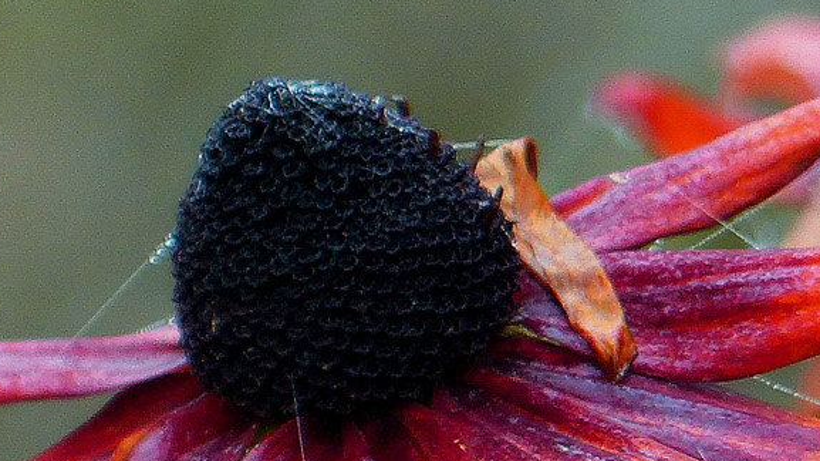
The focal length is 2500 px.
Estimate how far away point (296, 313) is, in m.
0.134
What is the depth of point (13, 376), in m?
0.141
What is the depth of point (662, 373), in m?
0.131
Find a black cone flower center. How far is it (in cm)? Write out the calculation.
Location: (333, 255)
Endpoints: (193, 175), (492, 339)
Span in the image = √((492 − 193)² + (339 − 175)²) = 341 px
Actual span ≈ 1.8 cm
Distance from the camera = focal length × actual span / span in the image = 2500 × 1.8 / 341 = 13.2 cm
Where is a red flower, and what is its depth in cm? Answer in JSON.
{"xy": [408, 423], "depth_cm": 13.4}
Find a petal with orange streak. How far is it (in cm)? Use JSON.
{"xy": [762, 434], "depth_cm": 12.5}
